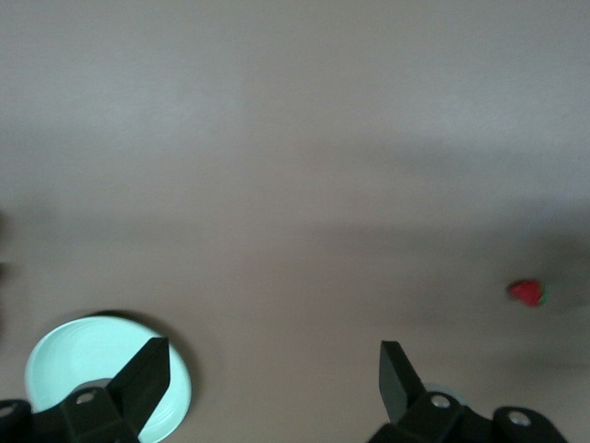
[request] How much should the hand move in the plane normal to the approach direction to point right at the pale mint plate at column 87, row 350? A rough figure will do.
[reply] left 26 cm, then down 12 cm
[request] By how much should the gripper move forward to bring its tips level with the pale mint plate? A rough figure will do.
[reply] about 28 cm
